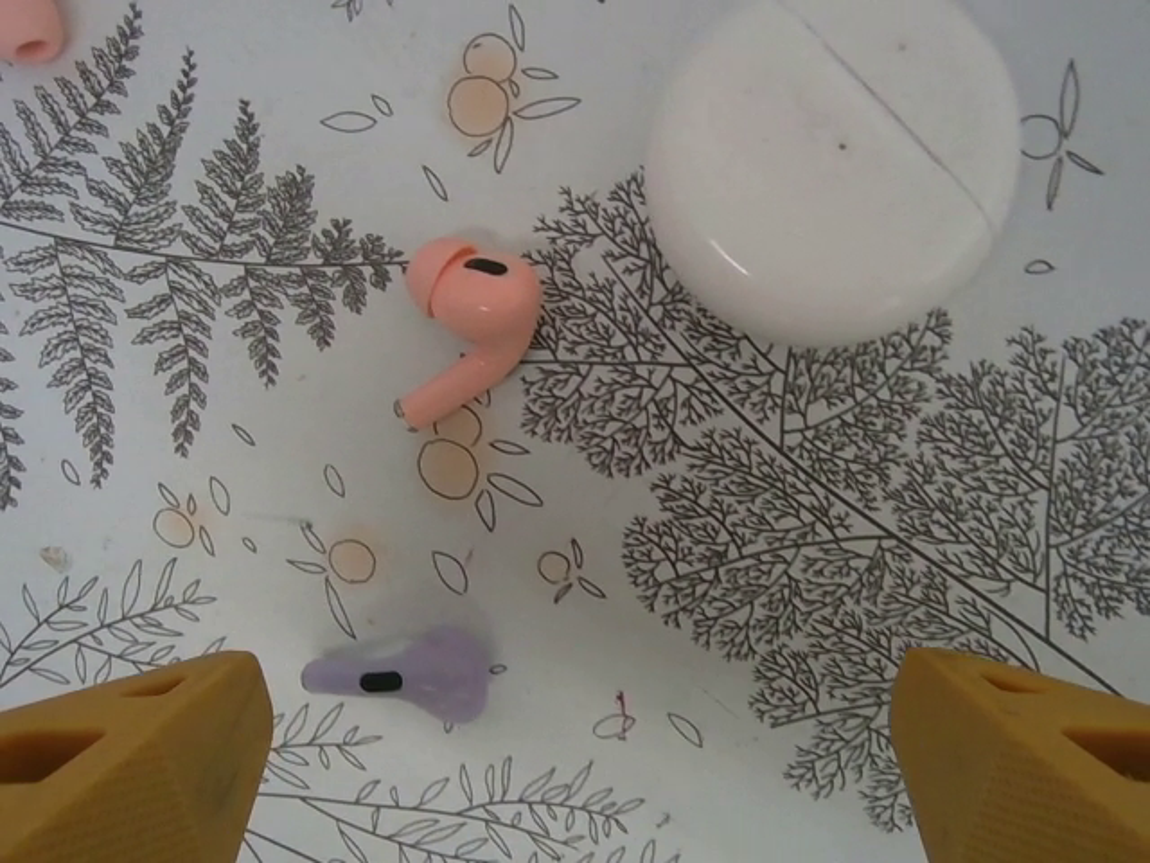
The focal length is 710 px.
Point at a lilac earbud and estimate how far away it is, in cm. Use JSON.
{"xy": [437, 673], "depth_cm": 11.5}
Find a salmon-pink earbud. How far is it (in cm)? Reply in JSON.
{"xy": [480, 292], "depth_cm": 10.3}
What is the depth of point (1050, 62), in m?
0.105
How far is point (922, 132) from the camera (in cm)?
8.9
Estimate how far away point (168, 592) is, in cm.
12.9
